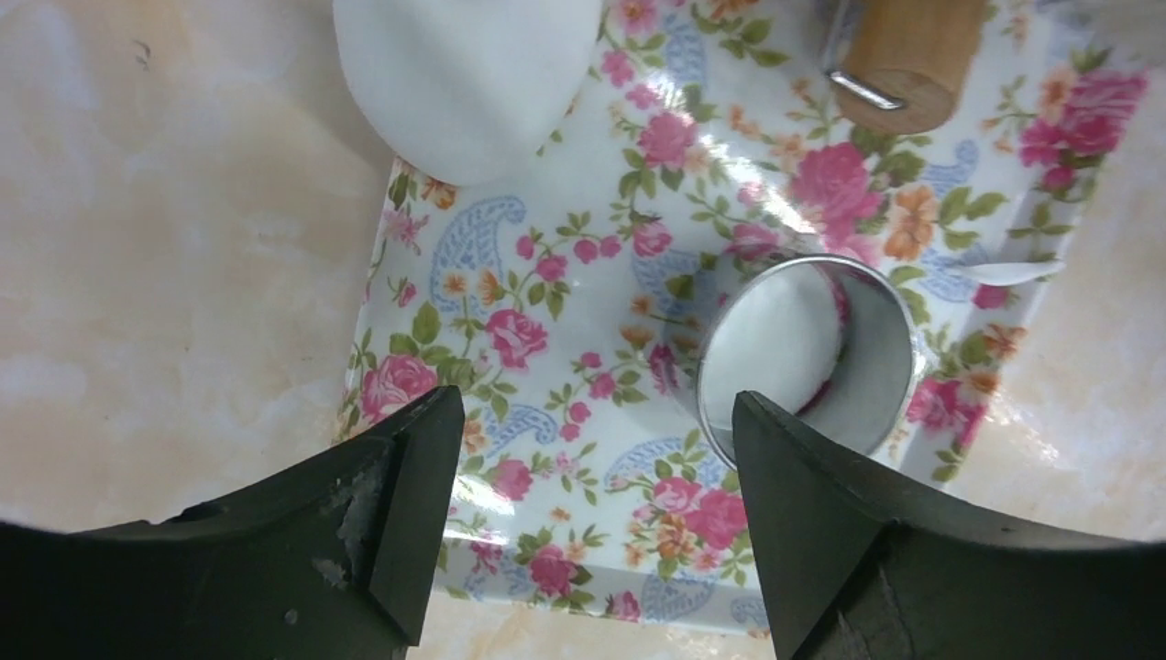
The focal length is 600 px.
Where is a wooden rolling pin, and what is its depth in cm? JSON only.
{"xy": [916, 37], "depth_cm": 14.3}
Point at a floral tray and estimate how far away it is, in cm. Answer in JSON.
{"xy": [701, 161], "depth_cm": 18.1}
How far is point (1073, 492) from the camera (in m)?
0.25
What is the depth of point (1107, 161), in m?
0.19
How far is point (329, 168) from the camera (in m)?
0.17
